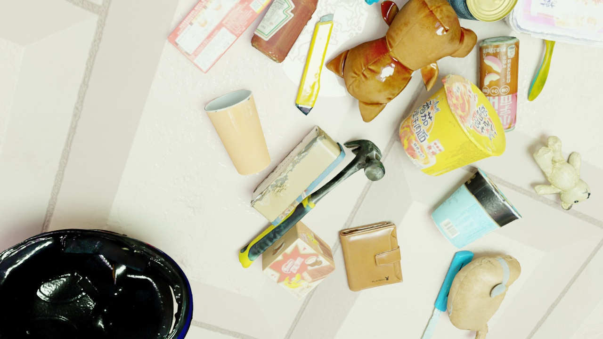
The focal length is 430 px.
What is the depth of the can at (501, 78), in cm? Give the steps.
Edge pixels: (507, 36), (505, 131)
Physical span across the view ≈ 15.5 cm
Apparent span = √((507 - 505)² + (131 - 36)²) = 95 px
Depth = focal length · physical span / apparent span = 430 · 15.5 / 95 = 70.2 cm
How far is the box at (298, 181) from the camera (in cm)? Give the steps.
Edge pixels: (332, 139), (260, 214)
Physical span across the view ≈ 17.1 cm
Apparent span = √((332 - 260)² + (214 - 139)²) = 104 px
Depth = focal length · physical span / apparent span = 430 · 17.1 / 104 = 70.7 cm
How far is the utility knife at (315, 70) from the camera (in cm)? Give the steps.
Edge pixels: (327, 14), (303, 113)
Physical span across the view ≈ 16.3 cm
Apparent span = √((327 - 303)² + (113 - 14)²) = 102 px
Depth = focal length · physical span / apparent span = 430 · 16.3 / 102 = 68.7 cm
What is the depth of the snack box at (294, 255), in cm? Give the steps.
Edge pixels: (274, 281), (322, 239)
Physical span across the view ≈ 11.5 cm
Apparent span = √((322 - 274)² + (281 - 239)²) = 64 px
Depth = focal length · physical span / apparent span = 430 · 11.5 / 64 = 77.3 cm
